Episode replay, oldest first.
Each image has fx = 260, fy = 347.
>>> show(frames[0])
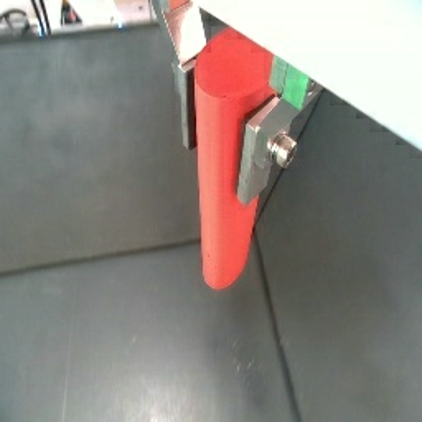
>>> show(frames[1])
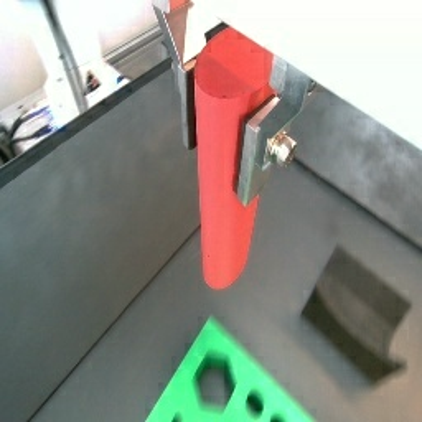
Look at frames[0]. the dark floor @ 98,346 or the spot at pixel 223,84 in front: The spot at pixel 223,84.
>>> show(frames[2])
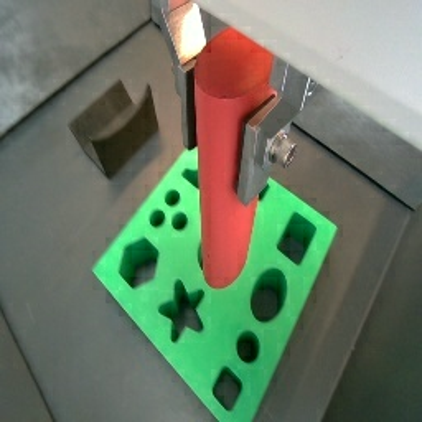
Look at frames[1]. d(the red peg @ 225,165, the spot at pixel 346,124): 18.9 inches.
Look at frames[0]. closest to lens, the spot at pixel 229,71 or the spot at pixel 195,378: The spot at pixel 229,71.
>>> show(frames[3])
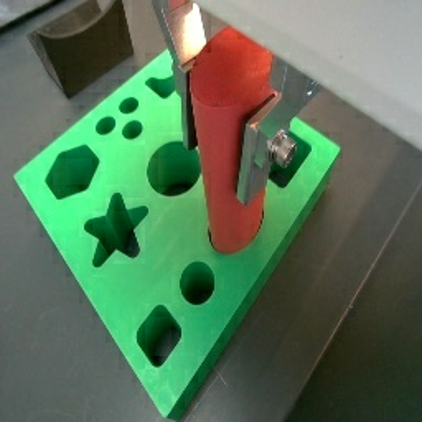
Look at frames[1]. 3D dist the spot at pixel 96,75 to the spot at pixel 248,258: 16.0 inches.
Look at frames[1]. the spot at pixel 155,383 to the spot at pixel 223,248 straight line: 10.0 inches.
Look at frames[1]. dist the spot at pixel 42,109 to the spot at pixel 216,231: 24.3 inches.
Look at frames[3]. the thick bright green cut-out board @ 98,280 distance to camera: 8.1 inches.
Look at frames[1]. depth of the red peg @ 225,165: 5.7 inches.
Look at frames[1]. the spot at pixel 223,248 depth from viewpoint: 7.7 inches.
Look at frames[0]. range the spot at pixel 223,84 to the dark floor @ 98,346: 11.3 inches.
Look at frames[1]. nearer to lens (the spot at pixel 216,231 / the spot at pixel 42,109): The spot at pixel 216,231.
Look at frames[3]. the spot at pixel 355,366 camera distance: 8.3 inches.
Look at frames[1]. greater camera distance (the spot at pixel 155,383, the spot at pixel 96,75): The spot at pixel 96,75.
